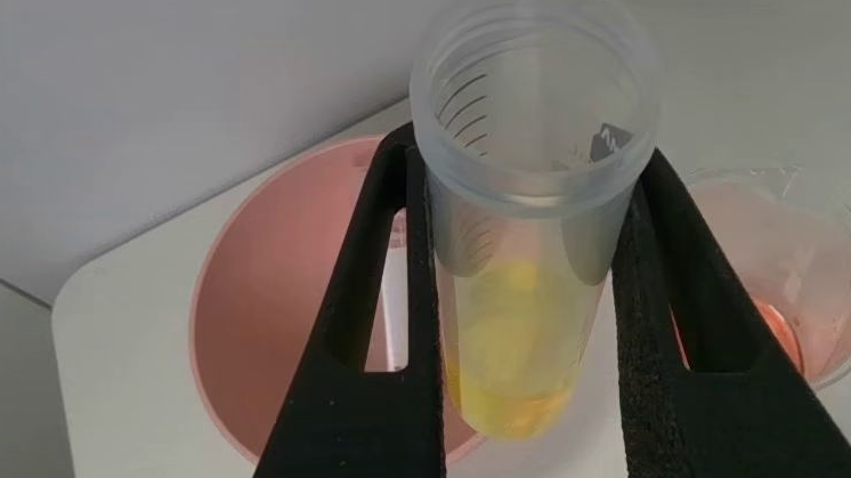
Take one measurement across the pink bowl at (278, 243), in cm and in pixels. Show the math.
Real size ≈ 11.9 cm
Edges: (213, 419), (309, 154)
Size in the image = √((309 - 213)² + (419 - 154)²) = 282 px
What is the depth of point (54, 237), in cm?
39.5
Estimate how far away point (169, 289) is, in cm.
40.6
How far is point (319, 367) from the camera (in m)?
0.08
